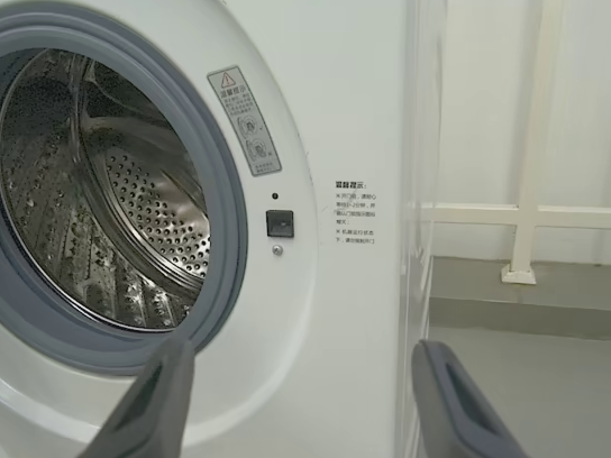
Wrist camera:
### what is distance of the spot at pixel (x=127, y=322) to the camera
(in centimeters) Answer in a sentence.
Relative to the camera, the spot at pixel (x=127, y=322) sits at a depth of 57.7 centimeters.

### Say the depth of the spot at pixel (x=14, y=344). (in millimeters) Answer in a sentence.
Along the camera's viewing axis, the spot at pixel (x=14, y=344) is 538 millimeters out.

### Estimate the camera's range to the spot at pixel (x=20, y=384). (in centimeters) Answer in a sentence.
The spot at pixel (x=20, y=384) lies at roughly 55.1 centimeters from the camera.

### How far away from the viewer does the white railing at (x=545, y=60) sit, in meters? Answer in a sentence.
From the viewpoint of this photo, the white railing at (x=545, y=60) is 1.021 meters away.

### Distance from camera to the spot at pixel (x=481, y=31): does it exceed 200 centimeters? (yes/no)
No

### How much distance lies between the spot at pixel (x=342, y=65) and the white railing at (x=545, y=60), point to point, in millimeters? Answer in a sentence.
The actual distance between the spot at pixel (x=342, y=65) and the white railing at (x=545, y=60) is close to 804 millimeters.

